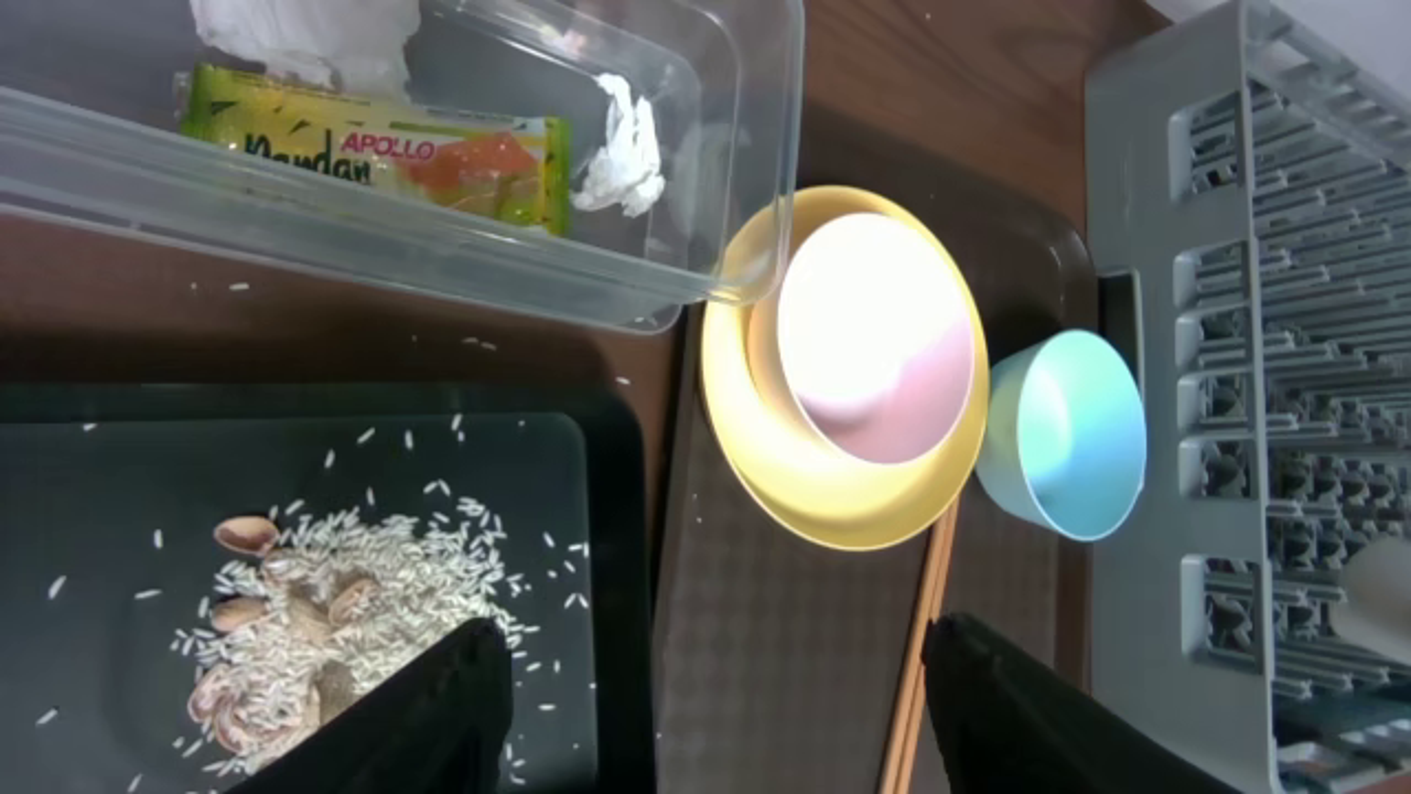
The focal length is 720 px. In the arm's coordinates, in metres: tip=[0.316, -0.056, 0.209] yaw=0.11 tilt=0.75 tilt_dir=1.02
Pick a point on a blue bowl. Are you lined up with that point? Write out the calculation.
Blue bowl: at (1061, 466)
Going straight down, the gripper lands at: (434, 536)
Offset right in the picture: about 0.365 m
Offset up in the picture: about 0.035 m
Picture right, in the arm's axes = (cos(yaw), sin(yaw)) = (cos(0.11), sin(0.11)) = (0.994, 0.110)
Picture up, in the arm's axes = (-sin(yaw), cos(yaw)) = (-0.110, 0.994)
Move = offset right * picture right + offset up * picture up = 0.365 * (0.994, 0.110) + 0.035 * (-0.110, 0.994) = (0.359, 0.075) m
New position = tip + move = (0.316, -0.056) + (0.359, 0.075) = (0.675, 0.019) m
Length of the move = sqrt(0.359^2 + 0.075^2) = 0.367 m
Lined up (within 0.02 m)? 0.367 >= 0.02, so no
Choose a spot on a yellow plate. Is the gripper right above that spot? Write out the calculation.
Yellow plate: at (854, 506)
Going straight down, the gripper lands at: (434, 536)
Offset right in the picture: about 0.206 m
Offset up in the picture: about 0.012 m
Picture right, in the arm's axes = (cos(yaw), sin(yaw)) = (cos(0.11), sin(0.11)) = (0.994, 0.110)
Picture up, in the arm's axes = (-sin(yaw), cos(yaw)) = (-0.110, 0.994)
Move = offset right * picture right + offset up * picture up = 0.206 * (0.994, 0.110) + 0.012 * (-0.110, 0.994) = (0.203, 0.035) m
New position = tip + move = (0.316, -0.056) + (0.203, 0.035) = (0.519, -0.021) m
Length of the move = sqrt(0.203^2 + 0.035^2) = 0.206 m
Lined up (within 0.02 m)? 0.206 >= 0.02, so no
